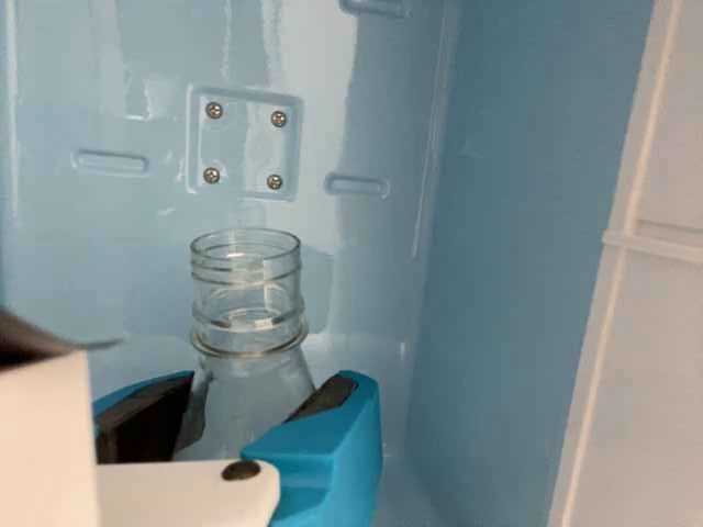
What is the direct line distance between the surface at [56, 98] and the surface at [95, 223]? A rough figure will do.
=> Roughly 4 cm.
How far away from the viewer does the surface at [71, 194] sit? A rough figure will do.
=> Roughly 16 cm from the viewpoint.
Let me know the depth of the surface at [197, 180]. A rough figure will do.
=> Its depth is about 17 cm.
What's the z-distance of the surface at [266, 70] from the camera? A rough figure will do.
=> 16 cm or so.
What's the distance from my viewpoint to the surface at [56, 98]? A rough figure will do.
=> That's 15 cm.
